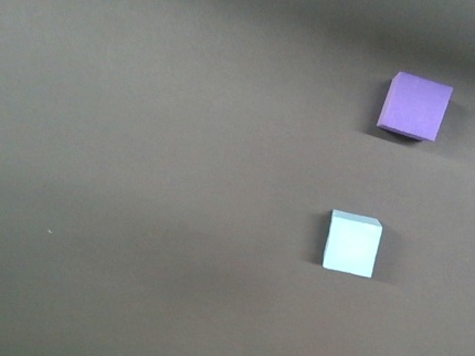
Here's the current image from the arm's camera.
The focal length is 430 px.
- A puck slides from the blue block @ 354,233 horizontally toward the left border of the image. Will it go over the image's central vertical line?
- yes
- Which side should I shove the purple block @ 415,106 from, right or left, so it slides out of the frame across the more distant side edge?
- right
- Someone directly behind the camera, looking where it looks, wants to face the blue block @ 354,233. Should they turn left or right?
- right
